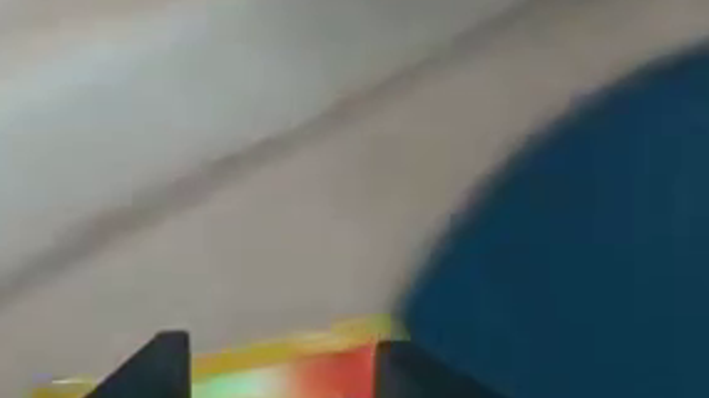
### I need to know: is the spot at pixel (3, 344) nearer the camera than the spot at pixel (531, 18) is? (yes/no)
Yes.

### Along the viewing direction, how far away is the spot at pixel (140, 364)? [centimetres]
9.1 centimetres.

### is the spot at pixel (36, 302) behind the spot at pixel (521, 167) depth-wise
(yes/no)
No.

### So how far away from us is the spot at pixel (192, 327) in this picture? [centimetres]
16.2 centimetres.

